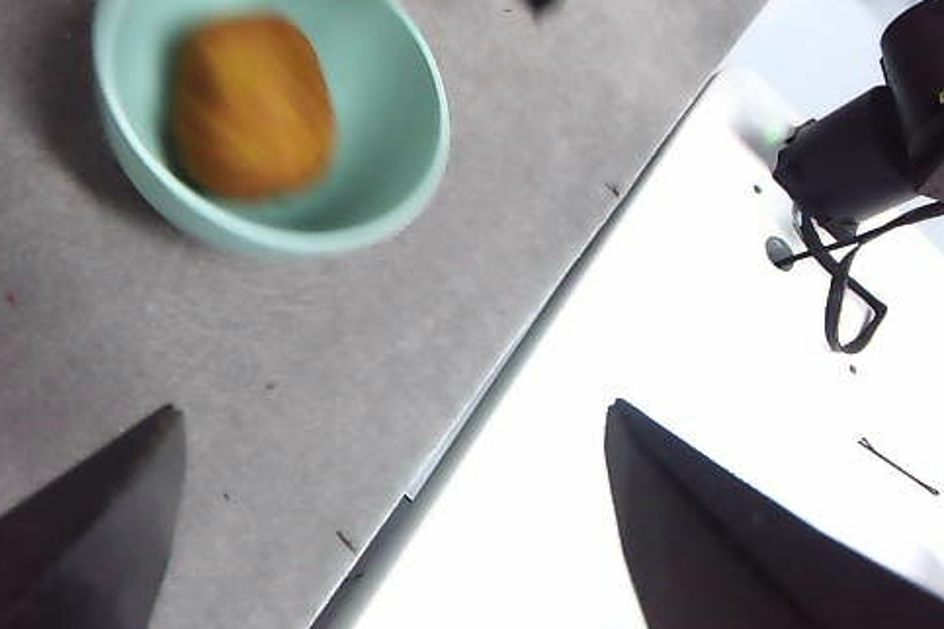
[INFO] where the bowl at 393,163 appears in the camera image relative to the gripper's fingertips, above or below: above
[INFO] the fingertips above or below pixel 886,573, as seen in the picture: above
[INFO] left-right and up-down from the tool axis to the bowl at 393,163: 0.3 cm left; 2.9 cm down
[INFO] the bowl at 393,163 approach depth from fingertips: 21.9 cm
